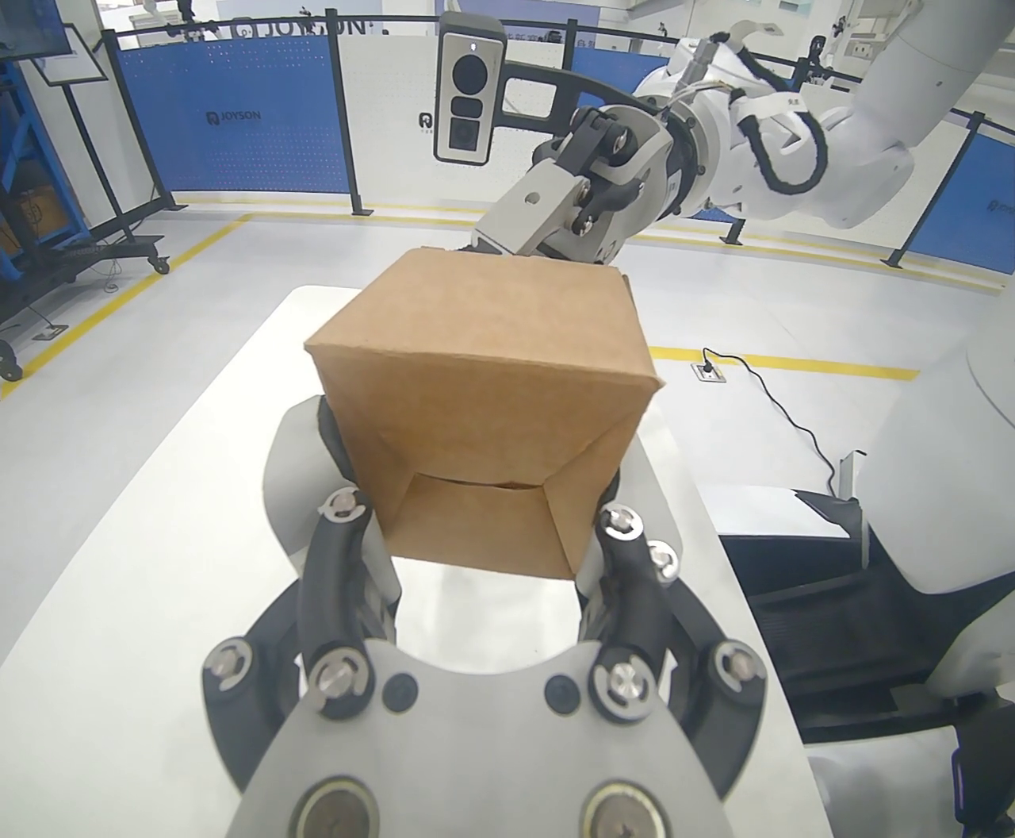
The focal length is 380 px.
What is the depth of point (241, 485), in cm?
37.3
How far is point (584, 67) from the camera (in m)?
2.166
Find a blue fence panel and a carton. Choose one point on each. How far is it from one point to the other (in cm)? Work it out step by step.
Blue fence panel: pixel (231, 118), depth ≈ 244.8 cm
Carton: pixel (476, 382), depth ≈ 8.5 cm
Gap across the image ≈ 274.3 cm
Depth gap = 244.8 − 8.5 = 236.3 cm
Total distance = √(gap across the image² + depth gap²) = √(274.3² + 236.3²) = 362.0 cm
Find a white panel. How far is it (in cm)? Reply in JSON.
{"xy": [388, 159], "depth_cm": 262.6}
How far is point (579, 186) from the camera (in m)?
0.146
